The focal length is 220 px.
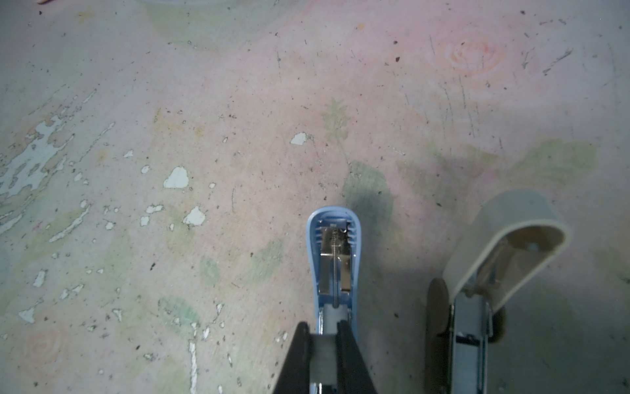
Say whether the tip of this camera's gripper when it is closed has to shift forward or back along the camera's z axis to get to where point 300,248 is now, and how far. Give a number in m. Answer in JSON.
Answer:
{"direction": "forward", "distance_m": 0.055}

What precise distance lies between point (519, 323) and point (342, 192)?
0.122 meters

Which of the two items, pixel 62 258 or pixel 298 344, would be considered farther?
pixel 62 258

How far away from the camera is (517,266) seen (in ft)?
0.292

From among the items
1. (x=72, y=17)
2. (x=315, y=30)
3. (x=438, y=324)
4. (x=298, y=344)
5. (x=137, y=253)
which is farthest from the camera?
(x=72, y=17)

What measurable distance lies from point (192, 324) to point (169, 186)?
9.8 cm

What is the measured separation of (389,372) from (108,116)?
292 mm

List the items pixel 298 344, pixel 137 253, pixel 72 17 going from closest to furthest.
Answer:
pixel 298 344
pixel 137 253
pixel 72 17

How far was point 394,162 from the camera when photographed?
0.154 meters

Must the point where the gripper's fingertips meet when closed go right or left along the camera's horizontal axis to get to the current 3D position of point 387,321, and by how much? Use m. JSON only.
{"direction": "right", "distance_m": 0.041}

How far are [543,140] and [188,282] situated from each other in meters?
0.253

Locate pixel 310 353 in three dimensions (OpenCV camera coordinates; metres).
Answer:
(-0.003, 0.051, 0.081)

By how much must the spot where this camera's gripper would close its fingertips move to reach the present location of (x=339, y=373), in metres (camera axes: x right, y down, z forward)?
(0.008, 0.003, -0.019)

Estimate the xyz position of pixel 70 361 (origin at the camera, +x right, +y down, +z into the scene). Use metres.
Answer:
(-0.173, 0.099, 0.152)

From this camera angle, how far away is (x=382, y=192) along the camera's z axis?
5.92 inches

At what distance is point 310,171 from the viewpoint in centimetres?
16.1

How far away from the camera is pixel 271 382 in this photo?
0.133 metres

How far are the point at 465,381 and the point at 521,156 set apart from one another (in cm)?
13.1

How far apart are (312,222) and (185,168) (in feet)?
0.414

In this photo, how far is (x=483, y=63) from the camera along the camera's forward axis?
0.534 feet

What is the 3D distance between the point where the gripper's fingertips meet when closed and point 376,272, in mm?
59

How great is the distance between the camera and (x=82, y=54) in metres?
0.224

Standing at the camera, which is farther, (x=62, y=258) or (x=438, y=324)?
(x=62, y=258)

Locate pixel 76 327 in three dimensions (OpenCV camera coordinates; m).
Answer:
(-0.174, 0.080, 0.157)

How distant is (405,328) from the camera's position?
13.0cm

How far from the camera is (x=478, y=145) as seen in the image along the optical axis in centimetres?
14.9

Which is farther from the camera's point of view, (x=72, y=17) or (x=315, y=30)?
(x=72, y=17)
